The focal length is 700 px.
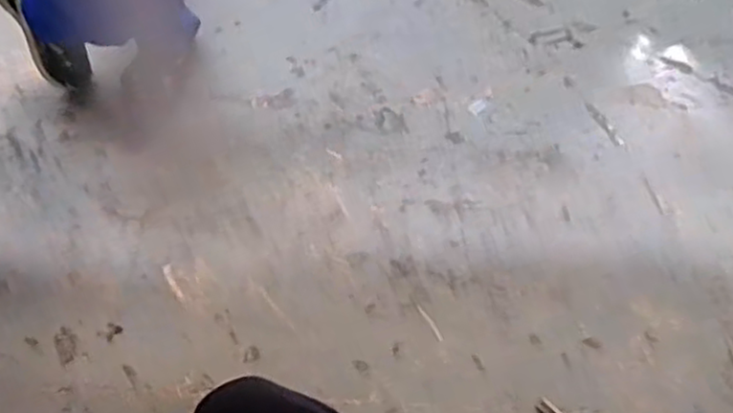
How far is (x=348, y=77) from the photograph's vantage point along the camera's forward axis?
1337mm

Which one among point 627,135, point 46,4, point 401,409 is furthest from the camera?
point 627,135

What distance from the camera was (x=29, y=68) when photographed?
1281 mm

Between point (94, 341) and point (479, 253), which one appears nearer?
point (94, 341)

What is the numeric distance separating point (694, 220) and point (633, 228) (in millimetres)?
96

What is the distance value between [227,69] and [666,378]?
0.897 metres

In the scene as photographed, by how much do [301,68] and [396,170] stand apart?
0.947 feet

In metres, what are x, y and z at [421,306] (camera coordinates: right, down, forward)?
(0.083, 0.157, 1.091)

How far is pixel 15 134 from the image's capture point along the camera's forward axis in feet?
3.969

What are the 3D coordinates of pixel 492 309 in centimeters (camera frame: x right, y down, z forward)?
(19.1, 16.1, 109.7)

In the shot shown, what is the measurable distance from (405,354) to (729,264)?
53.2 cm

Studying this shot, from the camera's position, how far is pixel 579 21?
1.464 metres

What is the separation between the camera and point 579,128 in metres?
1.312

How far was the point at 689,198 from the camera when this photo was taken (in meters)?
1.220

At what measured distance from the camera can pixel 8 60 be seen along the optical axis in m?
1.293

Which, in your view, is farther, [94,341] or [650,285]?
[650,285]

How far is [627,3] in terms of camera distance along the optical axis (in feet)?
4.809

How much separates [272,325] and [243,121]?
15.61 inches

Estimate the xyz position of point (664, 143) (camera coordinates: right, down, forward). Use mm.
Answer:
(511, -104, 1288)

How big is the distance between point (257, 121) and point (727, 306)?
81.5cm

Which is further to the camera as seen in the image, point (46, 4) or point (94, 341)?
point (46, 4)

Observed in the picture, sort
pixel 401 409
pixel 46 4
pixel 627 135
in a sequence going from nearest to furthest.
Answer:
1. pixel 401 409
2. pixel 46 4
3. pixel 627 135

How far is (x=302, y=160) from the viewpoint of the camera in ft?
4.020
